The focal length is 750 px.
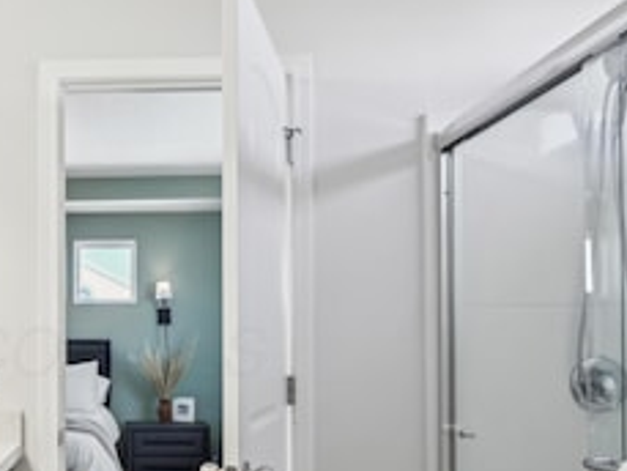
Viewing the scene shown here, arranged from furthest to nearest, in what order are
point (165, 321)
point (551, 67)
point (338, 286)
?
1. point (165, 321)
2. point (338, 286)
3. point (551, 67)

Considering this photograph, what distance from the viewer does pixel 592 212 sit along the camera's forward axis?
1.97 metres

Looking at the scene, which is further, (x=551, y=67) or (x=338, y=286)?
(x=338, y=286)

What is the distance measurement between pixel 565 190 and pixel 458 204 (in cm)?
35

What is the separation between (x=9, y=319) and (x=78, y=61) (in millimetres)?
782

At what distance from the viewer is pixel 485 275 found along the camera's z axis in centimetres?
223

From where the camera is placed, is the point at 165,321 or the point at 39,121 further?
the point at 165,321

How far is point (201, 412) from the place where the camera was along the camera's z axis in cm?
618

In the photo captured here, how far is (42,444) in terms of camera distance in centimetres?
202

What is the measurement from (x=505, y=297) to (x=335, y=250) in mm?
462

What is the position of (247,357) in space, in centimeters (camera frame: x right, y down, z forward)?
(-14, 26, 159)

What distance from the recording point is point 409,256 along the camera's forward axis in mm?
2374

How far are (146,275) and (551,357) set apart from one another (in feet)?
15.2

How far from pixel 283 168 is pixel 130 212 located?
4.21 m

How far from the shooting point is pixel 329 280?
7.57 feet

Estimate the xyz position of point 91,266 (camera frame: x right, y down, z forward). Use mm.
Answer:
(-1845, 243, 6110)

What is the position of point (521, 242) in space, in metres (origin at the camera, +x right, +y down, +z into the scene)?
(0.48, 0.03, 2.14)

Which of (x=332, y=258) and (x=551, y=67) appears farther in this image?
(x=332, y=258)

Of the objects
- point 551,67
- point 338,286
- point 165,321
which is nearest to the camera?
point 551,67

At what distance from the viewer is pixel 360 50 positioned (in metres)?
2.43

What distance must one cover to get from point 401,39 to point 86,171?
383 cm

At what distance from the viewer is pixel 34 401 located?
2.03m

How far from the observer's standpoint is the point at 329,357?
228cm
